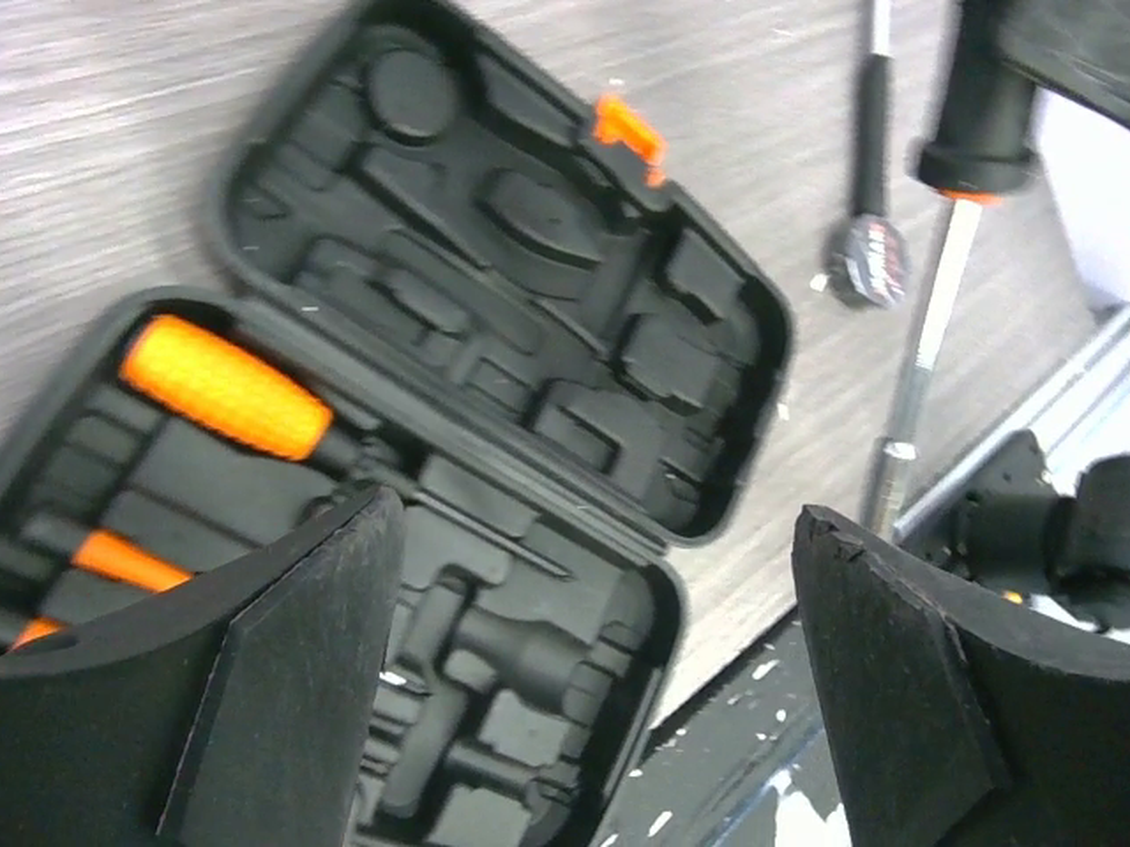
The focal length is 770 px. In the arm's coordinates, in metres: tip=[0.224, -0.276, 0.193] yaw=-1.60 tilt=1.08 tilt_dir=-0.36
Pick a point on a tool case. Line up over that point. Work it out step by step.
Tool case: at (500, 313)
Going straight down, the gripper lands at: (362, 516)
Error right in the image ≈ 0.053 m
Error up in the image ≈ 0.088 m
Image right, in the arm's axes = (cos(yaw), sin(yaw)) = (cos(-1.60), sin(-1.60)) = (-0.029, -1.000)
Image up, in the arm's axes = (-sin(yaw), cos(yaw)) = (1.000, -0.029)
Move = error right · image right + error up · image up = 0.053 · (-0.029, -1.000) + 0.088 · (1.000, -0.029) = (0.086, -0.056) m
Goal = tip + move = (0.224, -0.276) + (0.086, -0.056) = (0.310, -0.332) m
Length of the move = √(0.086² + (-0.056)²) = 0.103 m
Lined up before the move (within 0.02 m)? 0.103 ≥ 0.02, so no
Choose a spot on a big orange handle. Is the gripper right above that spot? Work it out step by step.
Big orange handle: at (203, 378)
Going straight down, the gripper lands at: (362, 516)
Error right in the image ≈ -0.061 m
Error up in the image ≈ 0.044 m
Image right, in the arm's axes = (cos(yaw), sin(yaw)) = (cos(-1.60), sin(-1.60)) = (-0.029, -1.000)
Image up, in the arm's axes = (-sin(yaw), cos(yaw)) = (1.000, -0.029)
Move = error right · image right + error up · image up = -0.061 · (-0.029, -1.000) + 0.044 · (1.000, -0.029) = (0.046, 0.060) m
Goal = tip + move = (0.224, -0.276) + (0.046, 0.060) = (0.270, -0.216) m
Length of the move = √(0.046² + 0.060²) = 0.076 m
Lined up (within 0.02 m)? 0.076 ≥ 0.02, so no
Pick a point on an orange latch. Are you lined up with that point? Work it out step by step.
Orange latch: at (620, 127)
Going straight down, the gripper lands at: (362, 516)
Error right in the image ≈ 0.113 m
Error up in the image ≈ 0.189 m
Image right, in the arm's axes = (cos(yaw), sin(yaw)) = (cos(-1.60), sin(-1.60)) = (-0.029, -1.000)
Image up, in the arm's axes = (-sin(yaw), cos(yaw)) = (1.000, -0.029)
Move = error right · image right + error up · image up = 0.113 · (-0.029, -1.000) + 0.189 · (1.000, -0.029) = (0.186, -0.118) m
Goal = tip + move = (0.224, -0.276) + (0.186, -0.118) = (0.410, -0.394) m
Length of the move = √(0.186² + (-0.118)²) = 0.220 m
Lined up (within 0.02 m)? 0.220 ≥ 0.02, so no
